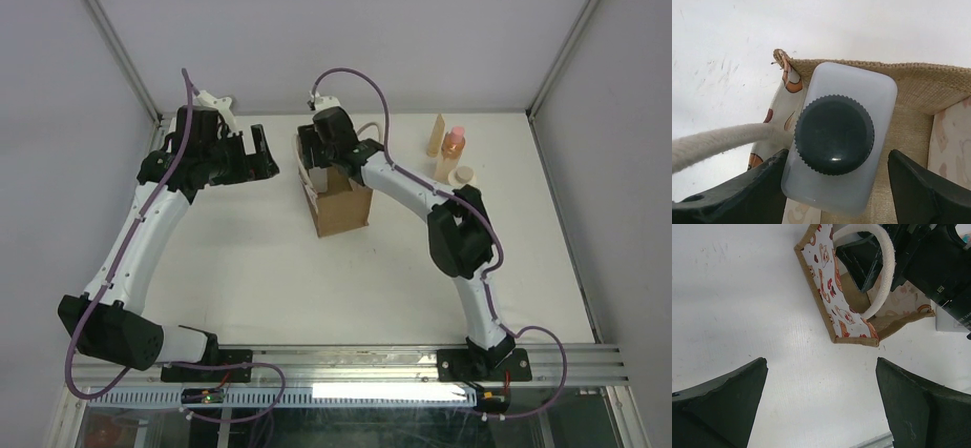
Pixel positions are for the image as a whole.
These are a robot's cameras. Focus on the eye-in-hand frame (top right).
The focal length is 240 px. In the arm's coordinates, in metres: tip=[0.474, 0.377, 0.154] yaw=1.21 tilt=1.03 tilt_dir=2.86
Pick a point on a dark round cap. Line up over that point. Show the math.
Dark round cap: pixel (834, 134)
Spot straight below the gripper: (839, 154)
Offset right in the image ≈ 0.003 m
Offset up in the image ≈ 0.008 m
Image right, in the arm's axes = (cos(yaw), sin(yaw)) = (cos(1.21), sin(1.21)) = (0.353, 0.936)
Image up, in the arm's axes = (-sin(yaw), cos(yaw)) = (-0.936, 0.353)
Move = offset right * image right + offset up * image up = 0.003 * (0.353, 0.936) + 0.008 * (-0.936, 0.353) = (-0.006, 0.006) m
New position = tip + move = (0.474, 0.377) + (-0.006, 0.006) = (0.468, 0.383) m
Distance to move = sqrt((-0.006)^2 + 0.006^2) = 0.008 m
Lined up already (within 0.02 m)? 0.008 < 0.02, so yes
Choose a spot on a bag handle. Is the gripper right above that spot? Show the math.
Bag handle: pixel (700, 149)
Spot straight below the gripper: (839, 154)
Offset right in the image ≈ -0.041 m
Offset up in the image ≈ 0.001 m
Image right, in the arm's axes = (cos(yaw), sin(yaw)) = (cos(1.21), sin(1.21)) = (0.353, 0.936)
Image up, in the arm's axes = (-sin(yaw), cos(yaw)) = (-0.936, 0.353)
Move = offset right * image right + offset up * image up = -0.041 * (0.353, 0.936) + 0.001 * (-0.936, 0.353) = (-0.015, -0.038) m
New position = tip + move = (0.474, 0.377) + (-0.015, -0.038) = (0.459, 0.339) m
Distance to move = sqrt((-0.015)^2 + (-0.038)^2) = 0.041 m
Lined up (within 0.02 m)? 0.041 >= 0.02, so no
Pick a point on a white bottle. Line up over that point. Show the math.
White bottle: pixel (881, 100)
Spot straight below the gripper: (839, 154)
Offset right in the image ≈ 0.025 m
Offset up in the image ≈ 0.025 m
Image right, in the arm's axes = (cos(yaw), sin(yaw)) = (cos(1.21), sin(1.21)) = (0.353, 0.936)
Image up, in the arm's axes = (-sin(yaw), cos(yaw)) = (-0.936, 0.353)
Move = offset right * image right + offset up * image up = 0.025 * (0.353, 0.936) + 0.025 * (-0.936, 0.353) = (-0.015, 0.032) m
New position = tip + move = (0.474, 0.377) + (-0.015, 0.032) = (0.459, 0.409) m
Distance to move = sqrt((-0.015)^2 + 0.032^2) = 0.035 m
Lined up already (within 0.02 m)? 0.035 >= 0.02, so no
